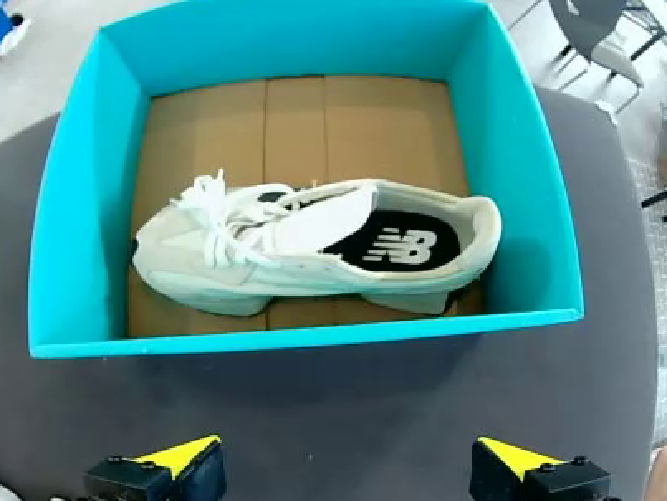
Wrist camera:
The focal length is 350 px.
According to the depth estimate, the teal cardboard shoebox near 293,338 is 17.2 cm from the camera.
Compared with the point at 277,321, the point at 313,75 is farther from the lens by 6.2 cm.
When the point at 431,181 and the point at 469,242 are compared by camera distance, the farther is the point at 431,181.
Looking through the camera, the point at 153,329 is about 29.7 cm away.
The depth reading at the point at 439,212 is 25.9 cm.
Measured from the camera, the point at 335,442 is 28.4 cm away.
